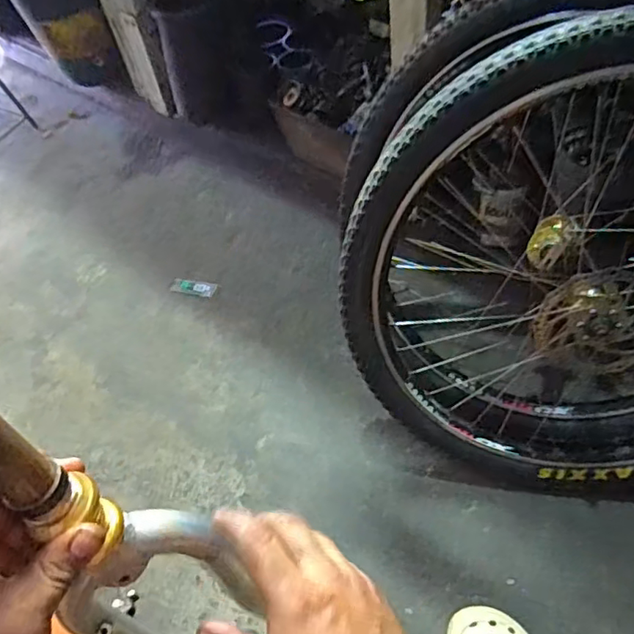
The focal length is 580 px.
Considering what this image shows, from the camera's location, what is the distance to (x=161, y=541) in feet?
1.304

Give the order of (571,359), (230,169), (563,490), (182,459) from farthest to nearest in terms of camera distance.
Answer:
(230,169) > (182,459) > (563,490) > (571,359)

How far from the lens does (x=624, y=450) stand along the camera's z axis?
87.0 centimetres

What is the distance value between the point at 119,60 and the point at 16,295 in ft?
2.304

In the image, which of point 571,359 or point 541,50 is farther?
point 571,359

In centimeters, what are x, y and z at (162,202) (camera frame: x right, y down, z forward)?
(-38.3, -27.0, 148.2)

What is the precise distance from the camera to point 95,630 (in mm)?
404

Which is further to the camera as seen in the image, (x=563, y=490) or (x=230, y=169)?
(x=230, y=169)

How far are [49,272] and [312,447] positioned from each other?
790 millimetres

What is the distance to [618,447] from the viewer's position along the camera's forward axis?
2.870 ft

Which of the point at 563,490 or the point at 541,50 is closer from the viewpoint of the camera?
the point at 541,50

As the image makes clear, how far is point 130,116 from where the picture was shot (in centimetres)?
172.3

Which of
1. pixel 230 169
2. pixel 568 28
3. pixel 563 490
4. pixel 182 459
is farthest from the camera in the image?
pixel 230 169

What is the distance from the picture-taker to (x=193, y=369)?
1.182 metres

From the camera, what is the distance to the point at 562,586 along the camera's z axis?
854 millimetres

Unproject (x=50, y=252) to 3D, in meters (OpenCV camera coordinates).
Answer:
(-0.637, -0.141, 1.418)

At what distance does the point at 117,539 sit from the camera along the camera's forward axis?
0.359 m

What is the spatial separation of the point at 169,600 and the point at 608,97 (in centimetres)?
97.7

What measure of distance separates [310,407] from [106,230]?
73.9 centimetres

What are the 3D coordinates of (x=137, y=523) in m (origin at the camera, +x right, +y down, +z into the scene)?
(-0.122, 0.142, 0.381)

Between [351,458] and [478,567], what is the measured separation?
0.269 m

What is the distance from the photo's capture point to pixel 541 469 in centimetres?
90.9

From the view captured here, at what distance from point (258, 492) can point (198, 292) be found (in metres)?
0.484
